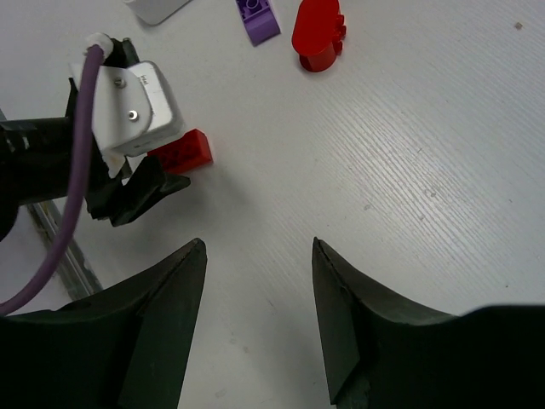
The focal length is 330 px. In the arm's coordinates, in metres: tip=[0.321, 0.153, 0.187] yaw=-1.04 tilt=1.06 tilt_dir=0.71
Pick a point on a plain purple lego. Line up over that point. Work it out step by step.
Plain purple lego: at (258, 17)
Where the gripper would land: (321, 252)
Offset right in the picture: about -0.057 m
Offset up in the picture: about 0.236 m
Picture right, in the arm's axes = (cos(yaw), sin(yaw)) = (cos(-1.04), sin(-1.04)) = (0.506, -0.862)
Picture up, in the arm's axes = (-sin(yaw), cos(yaw)) = (0.862, 0.506)
Move = offset right * picture right + offset up * picture up = -0.057 * (0.506, -0.862) + 0.236 * (0.862, 0.506) = (0.175, 0.169) m
Target = tip + move = (0.321, 0.153) + (0.175, 0.169) = (0.496, 0.322) m
Length of the move = sqrt(0.175^2 + 0.169^2) = 0.243 m
Lined up before moving (within 0.02 m)? 0.243 >= 0.02, so no
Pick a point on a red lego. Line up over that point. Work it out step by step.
Red lego: at (320, 29)
Where the gripper would land: (321, 252)
Offset right in the picture: about 0.008 m
Offset up in the picture: about 0.201 m
Picture right, in the arm's axes = (cos(yaw), sin(yaw)) = (cos(-1.04), sin(-1.04)) = (0.506, -0.862)
Picture up, in the arm's axes = (-sin(yaw), cos(yaw)) = (0.862, 0.506)
Move = offset right * picture right + offset up * picture up = 0.008 * (0.506, -0.862) + 0.201 * (0.862, 0.506) = (0.177, 0.095) m
Target = tip + move = (0.321, 0.153) + (0.177, 0.095) = (0.498, 0.248) m
Length of the move = sqrt(0.177^2 + 0.095^2) = 0.201 m
Lined up before moving (within 0.02 m)? 0.201 >= 0.02, so no
